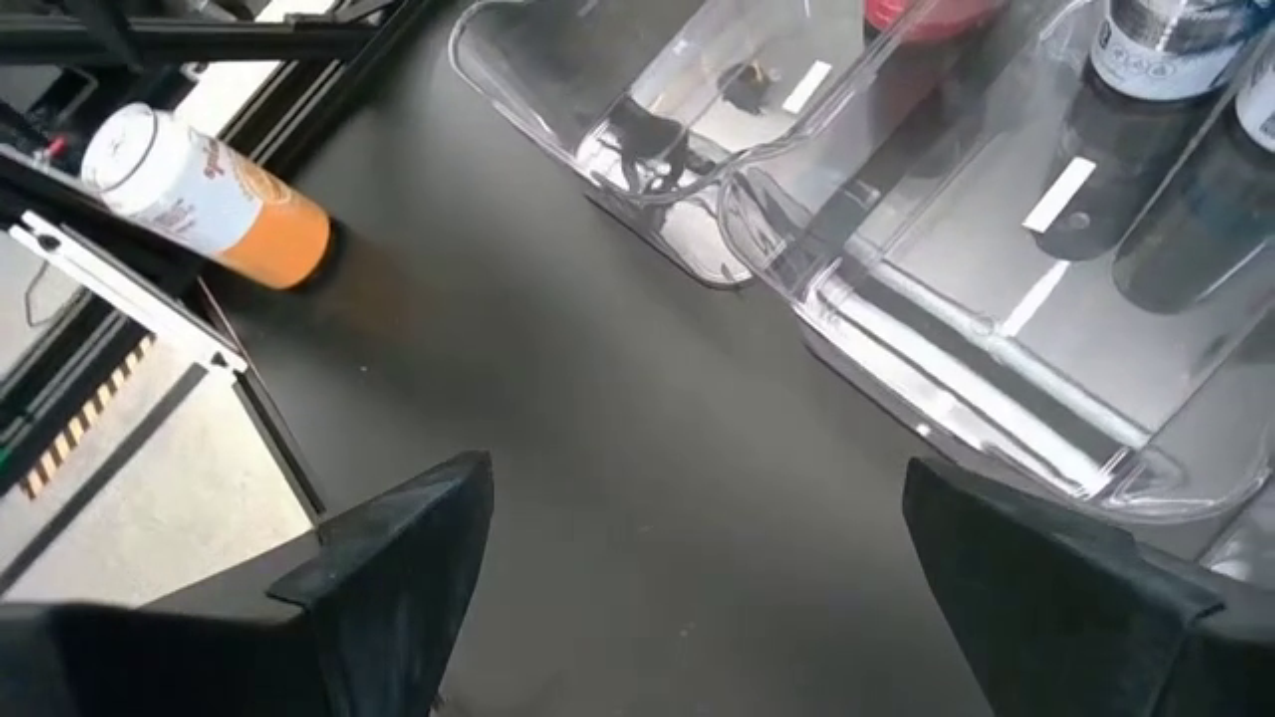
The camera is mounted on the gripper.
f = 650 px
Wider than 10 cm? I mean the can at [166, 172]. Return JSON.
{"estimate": false}
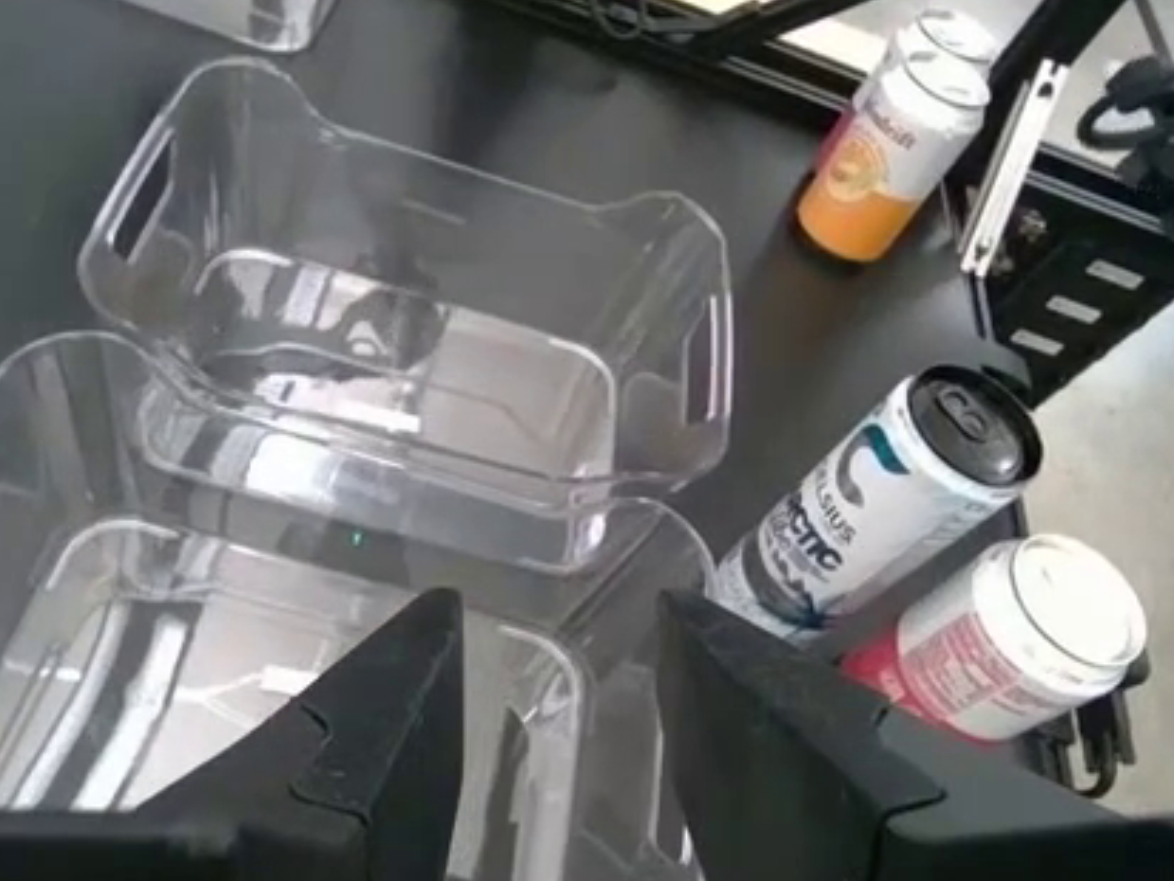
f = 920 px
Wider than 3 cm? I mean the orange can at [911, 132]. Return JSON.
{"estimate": true}
